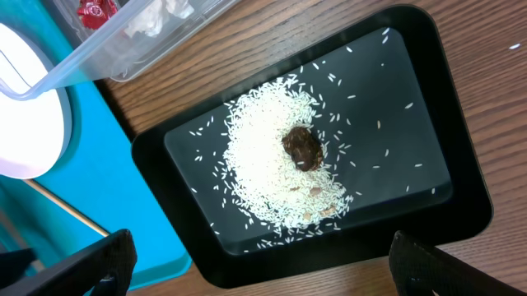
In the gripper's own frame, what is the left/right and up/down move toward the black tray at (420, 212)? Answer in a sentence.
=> It's 14.7 cm to the right and 8.7 cm down in the gripper's frame.
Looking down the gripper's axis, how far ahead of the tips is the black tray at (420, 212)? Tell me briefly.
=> The black tray at (420, 212): 12.8 cm.
